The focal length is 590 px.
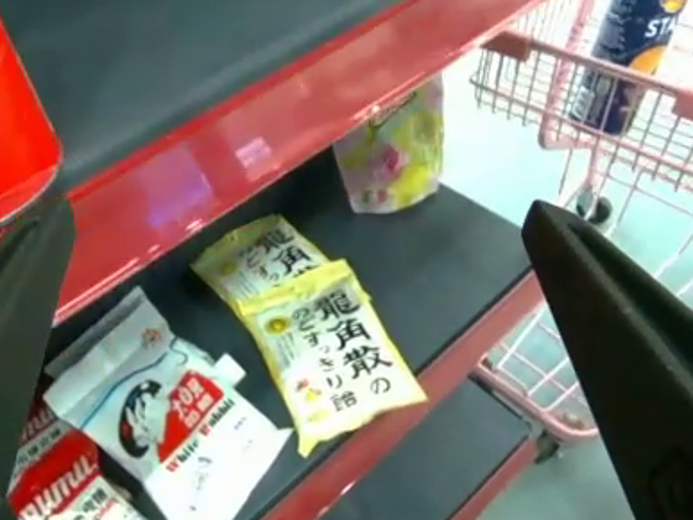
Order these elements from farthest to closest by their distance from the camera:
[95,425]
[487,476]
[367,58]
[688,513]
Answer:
[487,476], [95,425], [367,58], [688,513]

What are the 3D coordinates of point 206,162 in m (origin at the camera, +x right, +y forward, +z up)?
(-0.057, 0.235, 0.040)

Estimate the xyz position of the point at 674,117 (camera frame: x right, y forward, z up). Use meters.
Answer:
(0.299, 0.588, 0.132)

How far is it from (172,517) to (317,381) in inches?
7.07

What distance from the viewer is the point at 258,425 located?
21.79 inches

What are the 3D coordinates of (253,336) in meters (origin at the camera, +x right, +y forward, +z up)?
(-0.100, 0.631, -0.082)

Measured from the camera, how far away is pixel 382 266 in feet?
2.302

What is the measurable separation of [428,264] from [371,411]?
0.209m

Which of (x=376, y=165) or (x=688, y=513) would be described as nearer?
(x=688, y=513)

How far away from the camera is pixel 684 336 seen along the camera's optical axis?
9.6cm

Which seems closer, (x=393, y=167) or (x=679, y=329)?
(x=679, y=329)

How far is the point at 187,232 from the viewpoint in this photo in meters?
0.234

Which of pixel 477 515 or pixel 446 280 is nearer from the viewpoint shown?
pixel 446 280

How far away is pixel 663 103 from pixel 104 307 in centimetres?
61.2

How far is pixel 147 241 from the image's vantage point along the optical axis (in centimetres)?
22.4

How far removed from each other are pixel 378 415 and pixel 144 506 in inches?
9.01

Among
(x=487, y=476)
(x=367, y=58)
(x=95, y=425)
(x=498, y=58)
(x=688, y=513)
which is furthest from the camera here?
(x=487, y=476)

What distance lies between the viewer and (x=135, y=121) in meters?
0.223

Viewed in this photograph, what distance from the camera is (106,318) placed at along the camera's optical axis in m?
0.621

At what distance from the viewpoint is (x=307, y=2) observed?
0.276 m

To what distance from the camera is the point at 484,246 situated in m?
0.719

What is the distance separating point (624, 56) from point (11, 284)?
0.665m

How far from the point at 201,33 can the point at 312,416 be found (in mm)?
387
